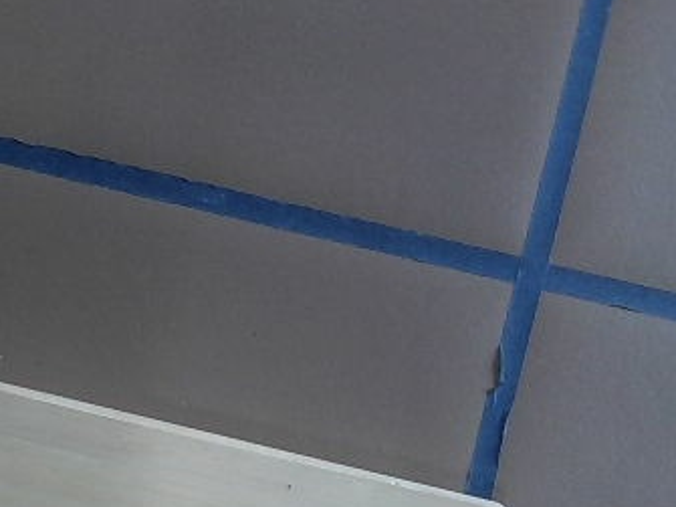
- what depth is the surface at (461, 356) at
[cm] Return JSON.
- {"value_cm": 35.3}
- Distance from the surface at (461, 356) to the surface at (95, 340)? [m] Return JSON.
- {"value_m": 0.136}
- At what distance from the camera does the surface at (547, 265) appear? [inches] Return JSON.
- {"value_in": 14.1}
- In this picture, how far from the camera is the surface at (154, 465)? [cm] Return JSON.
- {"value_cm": 32.2}
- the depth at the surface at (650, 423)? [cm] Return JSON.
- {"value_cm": 36.1}
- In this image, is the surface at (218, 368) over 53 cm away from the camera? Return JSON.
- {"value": false}
